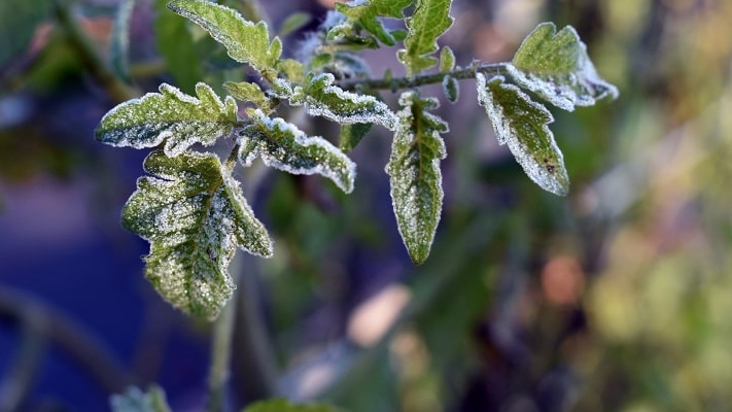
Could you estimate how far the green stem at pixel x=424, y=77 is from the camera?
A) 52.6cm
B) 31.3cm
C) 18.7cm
B
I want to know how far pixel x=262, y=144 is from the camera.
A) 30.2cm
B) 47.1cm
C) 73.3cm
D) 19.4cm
A
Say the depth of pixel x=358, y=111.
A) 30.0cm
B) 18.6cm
A
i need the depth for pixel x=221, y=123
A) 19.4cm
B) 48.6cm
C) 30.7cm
C
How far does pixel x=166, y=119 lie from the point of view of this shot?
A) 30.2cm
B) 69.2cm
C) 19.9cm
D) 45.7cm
A
